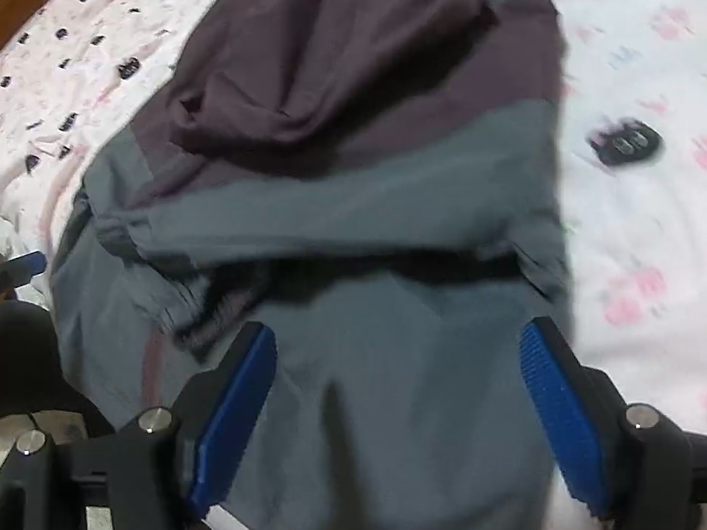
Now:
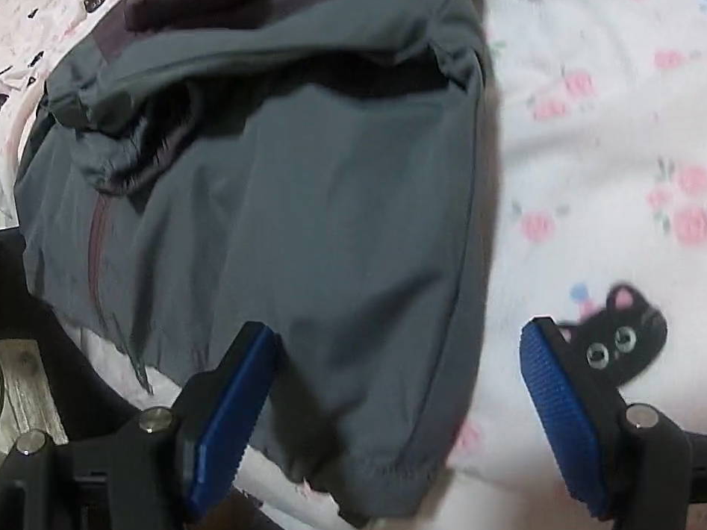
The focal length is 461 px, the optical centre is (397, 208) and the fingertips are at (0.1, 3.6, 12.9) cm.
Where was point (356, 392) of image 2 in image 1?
out of view
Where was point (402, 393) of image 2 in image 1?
out of view
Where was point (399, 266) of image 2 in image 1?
[483, 489]
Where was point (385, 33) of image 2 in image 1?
[469, 231]
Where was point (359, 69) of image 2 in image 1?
[436, 256]
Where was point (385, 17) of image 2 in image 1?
[469, 211]
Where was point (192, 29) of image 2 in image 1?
[250, 174]
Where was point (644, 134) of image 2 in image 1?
out of view
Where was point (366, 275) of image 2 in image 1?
[451, 487]
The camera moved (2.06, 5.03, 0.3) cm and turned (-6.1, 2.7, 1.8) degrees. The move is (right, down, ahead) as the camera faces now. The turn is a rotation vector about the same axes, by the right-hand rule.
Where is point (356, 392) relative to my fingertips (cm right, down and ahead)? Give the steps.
Match in image 1: out of view, so can't triangulate
Depth ≈ 12.3 cm
Right of the camera ≈ -1.1 cm
Down from the camera ≈ 5.2 cm
From the fingertips = (right, down, depth) - fingertips = (-1.1, 5.2, 12.3) - (0.1, 3.6, 12.9) = (-1.2, 1.6, -0.6) cm
Is that point where the fingertips would close? maybe
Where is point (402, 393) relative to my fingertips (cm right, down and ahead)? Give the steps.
Match in image 1: out of view, so can't triangulate
Depth ≈ 12.1 cm
Right of the camera ≈ 0.2 cm
Down from the camera ≈ 5.1 cm
From the fingertips = (right, down, depth) - fingertips = (0.2, 5.1, 12.1) - (0.1, 3.6, 12.9) = (0.1, 1.5, -0.8) cm
Is that point where the fingertips would close? maybe
